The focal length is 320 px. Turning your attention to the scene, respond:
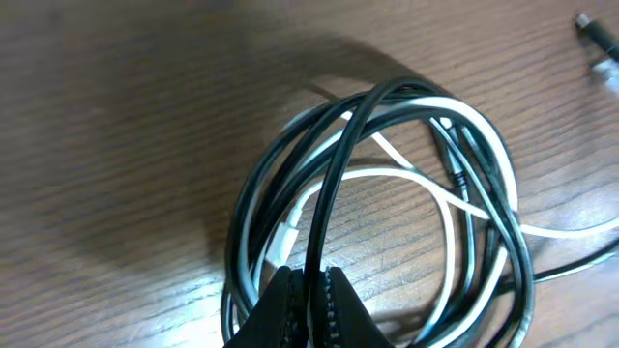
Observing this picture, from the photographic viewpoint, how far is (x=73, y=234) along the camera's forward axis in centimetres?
11.9

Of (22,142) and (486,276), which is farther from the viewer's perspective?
(486,276)

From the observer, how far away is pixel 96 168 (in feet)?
0.394

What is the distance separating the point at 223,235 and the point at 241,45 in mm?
80

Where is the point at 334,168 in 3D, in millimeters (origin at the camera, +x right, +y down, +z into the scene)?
(7, -2, 96)

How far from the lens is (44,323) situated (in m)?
0.118

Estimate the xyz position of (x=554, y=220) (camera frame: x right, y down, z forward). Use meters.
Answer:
(0.140, 0.027, 0.180)

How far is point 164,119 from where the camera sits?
4.95 inches

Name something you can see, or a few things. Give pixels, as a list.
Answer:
- white cable (377,174)
- black cable (334,183)

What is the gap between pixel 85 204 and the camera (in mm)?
120

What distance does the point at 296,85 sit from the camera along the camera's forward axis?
139mm

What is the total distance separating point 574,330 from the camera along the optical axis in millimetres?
187

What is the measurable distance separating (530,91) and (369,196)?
111 mm

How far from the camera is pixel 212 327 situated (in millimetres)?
134

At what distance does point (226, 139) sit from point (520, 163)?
0.156 metres

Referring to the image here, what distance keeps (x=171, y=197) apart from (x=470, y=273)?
0.150 metres

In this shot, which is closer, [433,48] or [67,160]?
[67,160]
